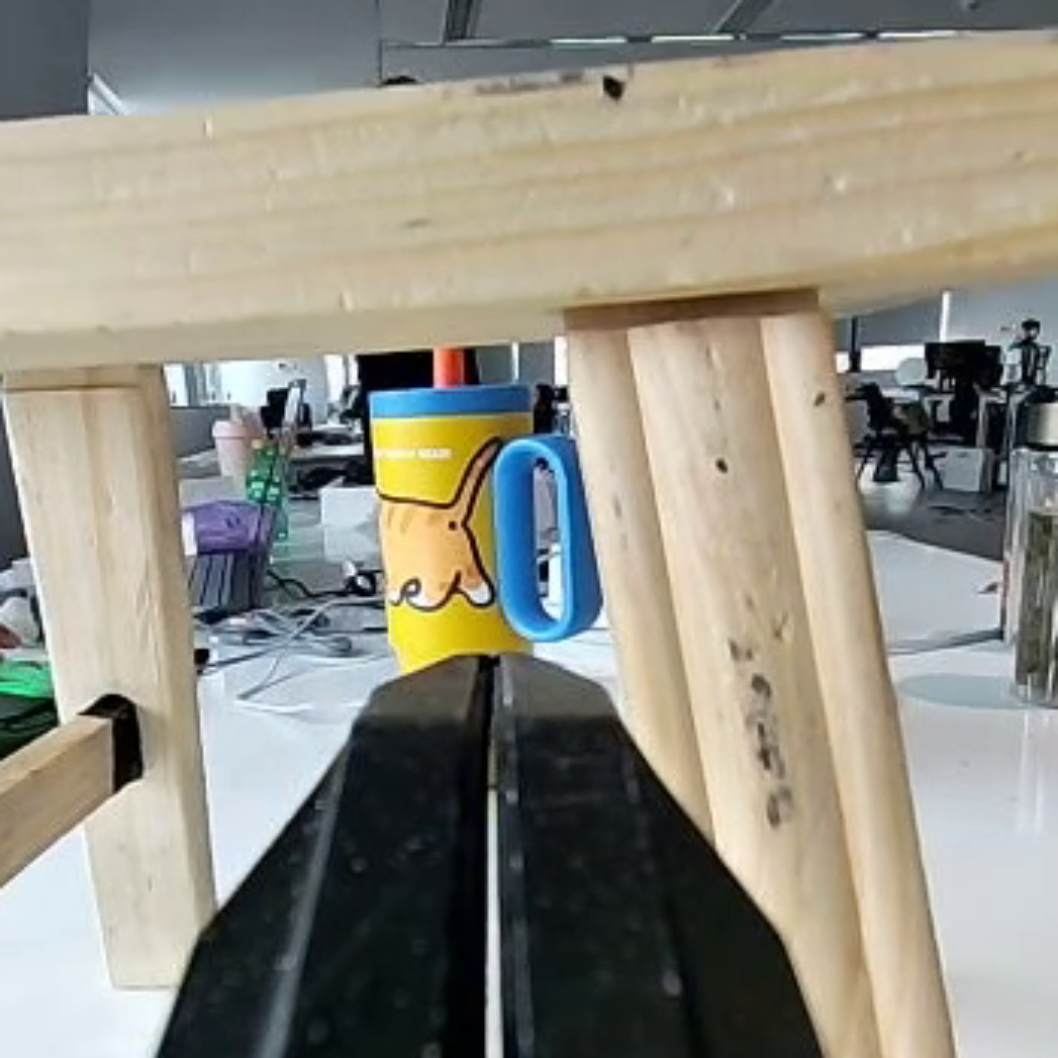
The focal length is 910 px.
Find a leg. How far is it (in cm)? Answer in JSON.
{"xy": [92, 431], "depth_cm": 23.9}
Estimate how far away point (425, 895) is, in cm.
6.1
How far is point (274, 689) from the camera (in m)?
0.68
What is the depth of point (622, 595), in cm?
13.1
